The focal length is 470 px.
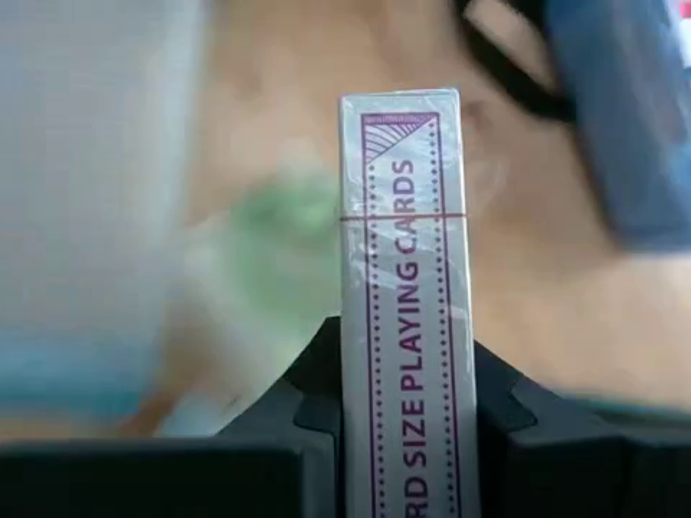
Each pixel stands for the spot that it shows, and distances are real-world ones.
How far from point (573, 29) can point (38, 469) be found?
242 millimetres

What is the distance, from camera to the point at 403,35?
20.4 centimetres

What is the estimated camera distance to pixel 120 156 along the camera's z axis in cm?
17.2

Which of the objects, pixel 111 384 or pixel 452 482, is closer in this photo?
pixel 452 482

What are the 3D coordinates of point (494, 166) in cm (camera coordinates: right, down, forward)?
(6.6, -4.1, 20.6)

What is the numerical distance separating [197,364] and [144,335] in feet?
0.070

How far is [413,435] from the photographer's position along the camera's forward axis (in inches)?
2.48

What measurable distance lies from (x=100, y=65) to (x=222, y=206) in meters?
0.070

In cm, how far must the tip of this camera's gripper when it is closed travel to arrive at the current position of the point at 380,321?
4.4

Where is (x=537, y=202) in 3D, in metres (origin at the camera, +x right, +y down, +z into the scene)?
(0.086, -0.025, 0.208)

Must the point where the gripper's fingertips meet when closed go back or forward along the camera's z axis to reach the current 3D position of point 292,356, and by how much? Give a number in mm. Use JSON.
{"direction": "forward", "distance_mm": 67}

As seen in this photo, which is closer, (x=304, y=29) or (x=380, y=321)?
(x=380, y=321)

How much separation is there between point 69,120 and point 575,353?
223 millimetres

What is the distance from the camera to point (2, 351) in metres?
0.154

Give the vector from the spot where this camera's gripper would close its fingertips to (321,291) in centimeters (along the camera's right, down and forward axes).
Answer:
(-2.0, -0.6, 7.2)

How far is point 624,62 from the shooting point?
18.5cm

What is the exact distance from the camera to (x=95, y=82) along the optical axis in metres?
0.173

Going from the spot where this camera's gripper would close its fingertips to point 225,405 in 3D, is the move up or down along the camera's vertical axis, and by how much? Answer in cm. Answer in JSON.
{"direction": "down", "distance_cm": 3.4}

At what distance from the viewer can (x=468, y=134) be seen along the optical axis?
20.5cm

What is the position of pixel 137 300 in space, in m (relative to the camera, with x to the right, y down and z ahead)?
(-0.074, 0.015, 0.167)

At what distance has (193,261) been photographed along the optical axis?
0.173 m

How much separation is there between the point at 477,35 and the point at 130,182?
163 mm

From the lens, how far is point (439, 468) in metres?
0.062

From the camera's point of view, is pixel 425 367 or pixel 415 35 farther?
pixel 415 35

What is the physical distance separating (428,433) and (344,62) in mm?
171
